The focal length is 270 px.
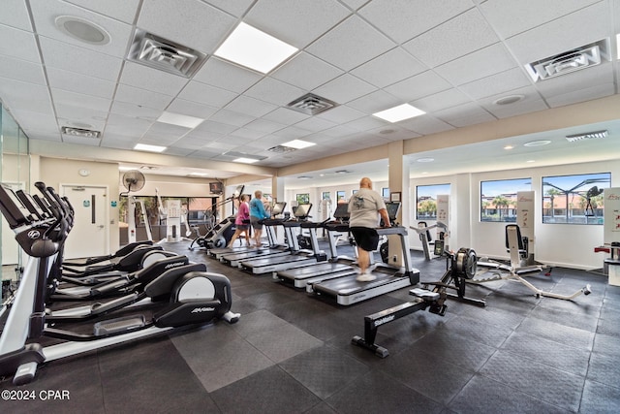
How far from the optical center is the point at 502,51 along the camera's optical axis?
8.73 ft

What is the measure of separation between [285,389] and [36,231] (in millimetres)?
2374

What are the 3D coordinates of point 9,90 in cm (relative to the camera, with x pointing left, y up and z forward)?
(390, 151, 347)

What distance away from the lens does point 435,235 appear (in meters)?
8.62

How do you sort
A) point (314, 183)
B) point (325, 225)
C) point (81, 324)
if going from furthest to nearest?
point (314, 183) → point (325, 225) → point (81, 324)

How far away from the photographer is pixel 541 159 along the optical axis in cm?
634

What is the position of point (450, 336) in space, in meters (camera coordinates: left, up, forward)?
(-1.44, -1.33, 2.74)

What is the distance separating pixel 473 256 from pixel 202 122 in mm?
4973

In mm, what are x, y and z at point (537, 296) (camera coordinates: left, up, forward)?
(-3423, -1343, 4027)

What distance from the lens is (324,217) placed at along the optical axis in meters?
11.2

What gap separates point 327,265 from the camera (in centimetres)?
556

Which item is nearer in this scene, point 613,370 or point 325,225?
point 613,370

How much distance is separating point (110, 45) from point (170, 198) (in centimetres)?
1093

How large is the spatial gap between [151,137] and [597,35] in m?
6.87

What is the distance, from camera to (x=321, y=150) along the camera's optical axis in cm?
707

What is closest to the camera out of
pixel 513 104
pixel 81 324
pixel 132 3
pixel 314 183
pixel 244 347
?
pixel 132 3

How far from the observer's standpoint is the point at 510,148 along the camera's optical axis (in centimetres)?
546

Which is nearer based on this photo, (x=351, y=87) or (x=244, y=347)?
(x=244, y=347)

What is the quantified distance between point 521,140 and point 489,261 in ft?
9.91

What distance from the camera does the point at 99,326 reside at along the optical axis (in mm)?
2523

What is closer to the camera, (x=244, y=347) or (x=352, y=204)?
(x=244, y=347)

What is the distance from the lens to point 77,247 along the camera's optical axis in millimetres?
6828

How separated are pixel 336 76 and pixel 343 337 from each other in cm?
292
